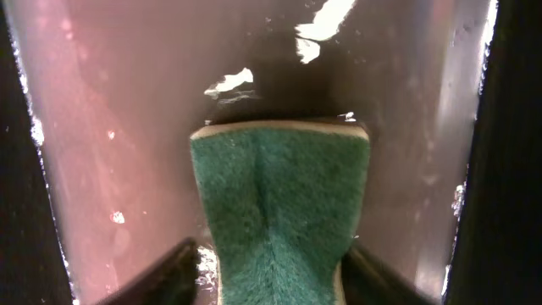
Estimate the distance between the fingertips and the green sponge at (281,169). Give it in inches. It measures 1.2in.
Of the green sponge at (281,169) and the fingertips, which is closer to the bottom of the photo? The fingertips are nearer the bottom of the photo than the green sponge at (281,169).
